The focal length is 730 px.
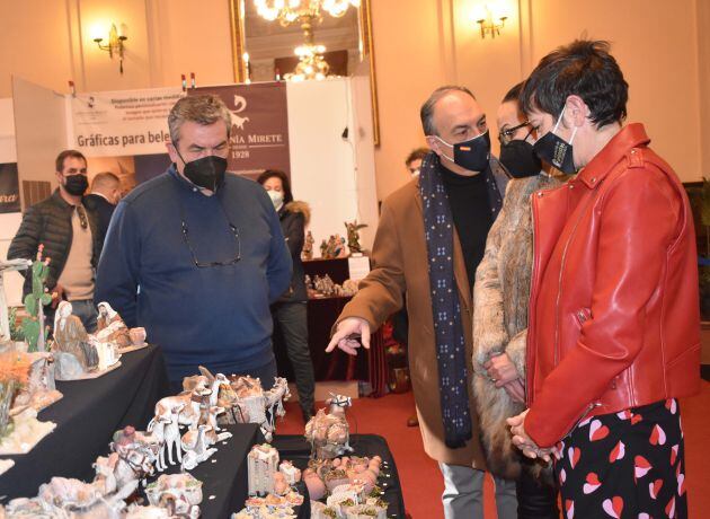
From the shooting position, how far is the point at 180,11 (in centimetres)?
797

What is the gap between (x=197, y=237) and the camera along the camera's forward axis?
244 cm

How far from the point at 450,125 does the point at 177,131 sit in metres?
0.92

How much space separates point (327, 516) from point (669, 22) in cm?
734

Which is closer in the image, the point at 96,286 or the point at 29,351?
the point at 29,351

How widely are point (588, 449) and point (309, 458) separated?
119 centimetres

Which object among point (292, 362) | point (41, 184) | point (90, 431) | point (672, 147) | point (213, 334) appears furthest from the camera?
point (672, 147)

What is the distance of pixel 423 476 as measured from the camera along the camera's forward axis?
4.08 m

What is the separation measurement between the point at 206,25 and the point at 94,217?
390 centimetres

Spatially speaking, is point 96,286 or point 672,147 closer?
point 96,286

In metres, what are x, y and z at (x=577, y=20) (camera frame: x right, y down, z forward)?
(2.37, -2.54, 7.80)

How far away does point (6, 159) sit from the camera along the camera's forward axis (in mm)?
6809

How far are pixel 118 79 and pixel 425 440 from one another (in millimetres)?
6666

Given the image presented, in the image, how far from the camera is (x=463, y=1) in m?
7.86

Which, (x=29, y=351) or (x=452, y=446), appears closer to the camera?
(x=29, y=351)

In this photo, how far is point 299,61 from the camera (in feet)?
25.8

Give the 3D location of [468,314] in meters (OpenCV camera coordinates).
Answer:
(0.38, 0.18, 2.43)

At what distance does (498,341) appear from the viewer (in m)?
2.01

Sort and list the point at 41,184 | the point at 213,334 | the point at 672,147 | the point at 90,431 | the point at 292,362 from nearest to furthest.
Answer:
the point at 90,431
the point at 213,334
the point at 292,362
the point at 41,184
the point at 672,147

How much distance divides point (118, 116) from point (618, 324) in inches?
250

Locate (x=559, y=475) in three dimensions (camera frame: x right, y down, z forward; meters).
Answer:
(0.46, 0.49, 1.65)

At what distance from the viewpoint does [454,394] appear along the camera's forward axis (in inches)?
94.1

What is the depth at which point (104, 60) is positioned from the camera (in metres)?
8.02
